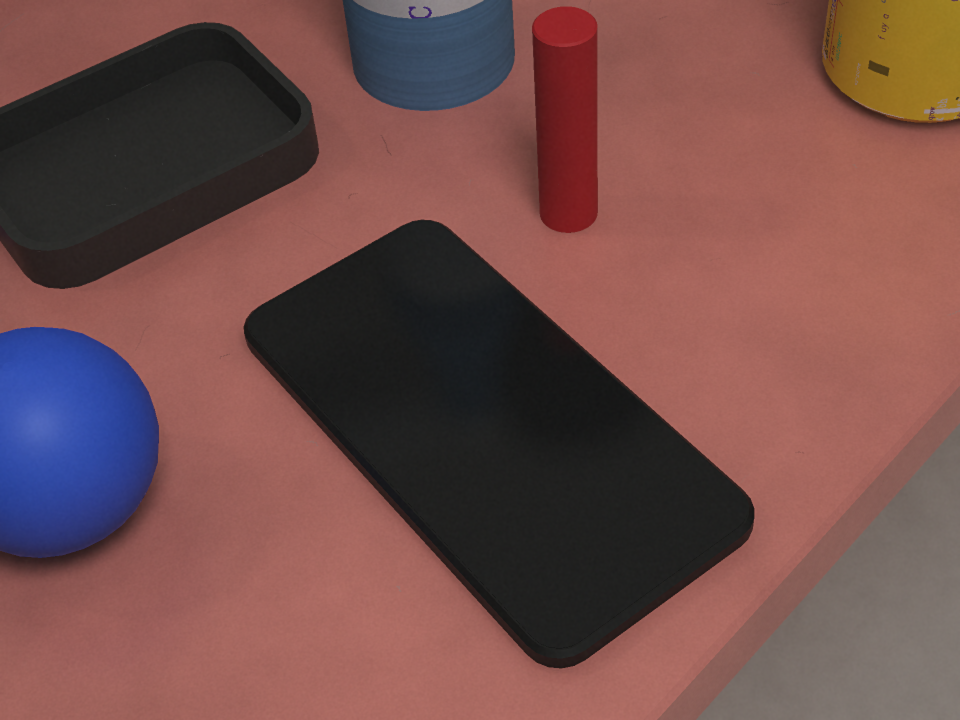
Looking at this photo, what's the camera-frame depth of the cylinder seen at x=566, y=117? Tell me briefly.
The depth is 45.8 centimetres.
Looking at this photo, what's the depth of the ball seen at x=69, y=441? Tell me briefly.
The depth is 38.3 centimetres.
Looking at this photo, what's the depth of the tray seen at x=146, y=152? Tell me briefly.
The depth is 52.9 centimetres.
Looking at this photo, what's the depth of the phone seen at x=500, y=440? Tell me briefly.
The depth is 43.0 centimetres.
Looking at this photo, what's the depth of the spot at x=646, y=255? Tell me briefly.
The depth is 48.6 centimetres.
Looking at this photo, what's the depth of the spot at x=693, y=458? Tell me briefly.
The depth is 42.2 centimetres.
